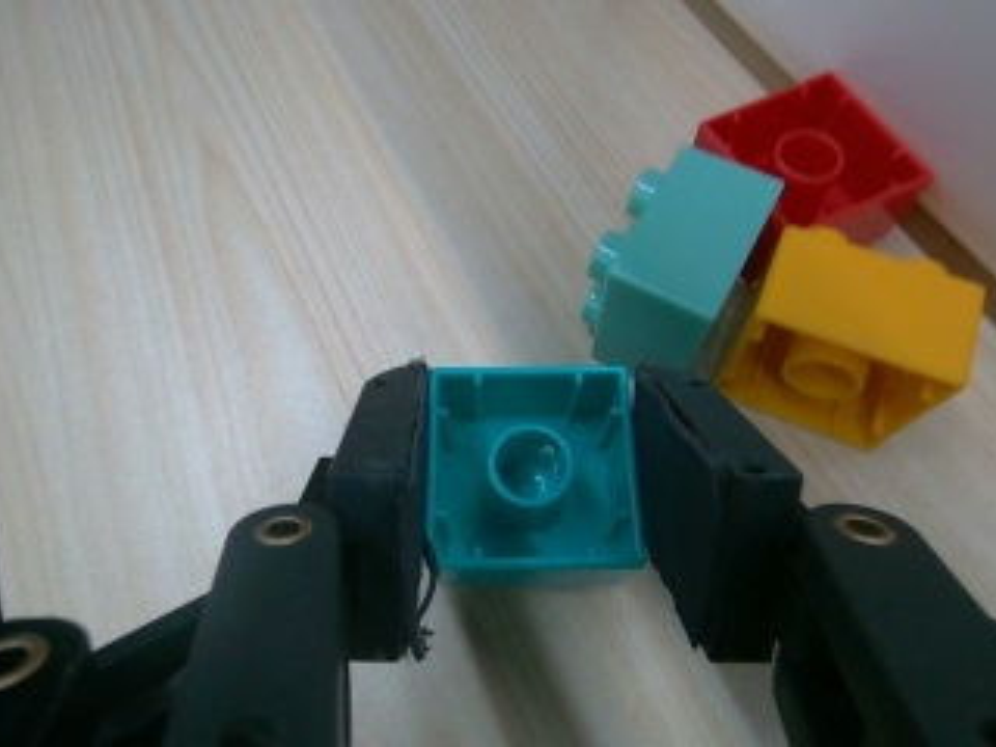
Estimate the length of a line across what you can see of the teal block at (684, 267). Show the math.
Actual span ≈ 2.4 cm
Opposite edges: (611, 230), (730, 291)
Apparent span = √((730 - 611)² + (291 - 230)²) = 134 px
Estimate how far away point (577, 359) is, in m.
0.139
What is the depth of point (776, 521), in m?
0.069
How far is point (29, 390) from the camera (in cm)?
14.4
